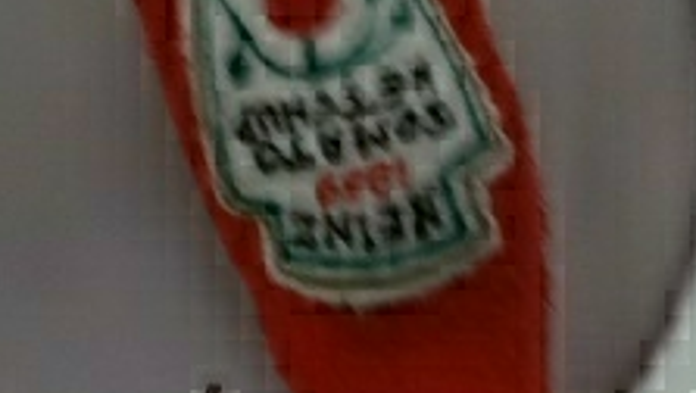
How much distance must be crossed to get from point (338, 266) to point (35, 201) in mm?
70

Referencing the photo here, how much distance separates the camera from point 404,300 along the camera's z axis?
0.672ft

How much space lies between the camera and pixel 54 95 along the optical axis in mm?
214

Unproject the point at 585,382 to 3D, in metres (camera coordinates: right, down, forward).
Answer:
(0.055, 0.043, 0.228)

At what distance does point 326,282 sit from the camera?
20.5 cm

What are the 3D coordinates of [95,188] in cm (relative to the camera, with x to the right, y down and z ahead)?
(-5.7, -0.2, 21.4)

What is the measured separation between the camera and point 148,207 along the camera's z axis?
8.50 inches

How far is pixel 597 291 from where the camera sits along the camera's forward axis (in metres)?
0.230

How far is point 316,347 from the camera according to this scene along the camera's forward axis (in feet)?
0.675

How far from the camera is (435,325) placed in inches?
8.12

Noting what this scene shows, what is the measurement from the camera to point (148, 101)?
217mm

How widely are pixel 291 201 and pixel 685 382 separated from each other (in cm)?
10.4

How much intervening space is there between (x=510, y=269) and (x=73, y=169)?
9.9 centimetres

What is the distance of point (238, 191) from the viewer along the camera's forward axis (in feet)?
0.675

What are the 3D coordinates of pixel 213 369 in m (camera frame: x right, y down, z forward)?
(-0.031, 0.040, 0.217)

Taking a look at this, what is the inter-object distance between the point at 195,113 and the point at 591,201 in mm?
95

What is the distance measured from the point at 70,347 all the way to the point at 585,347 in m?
0.119

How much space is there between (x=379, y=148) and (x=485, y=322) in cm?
4.4
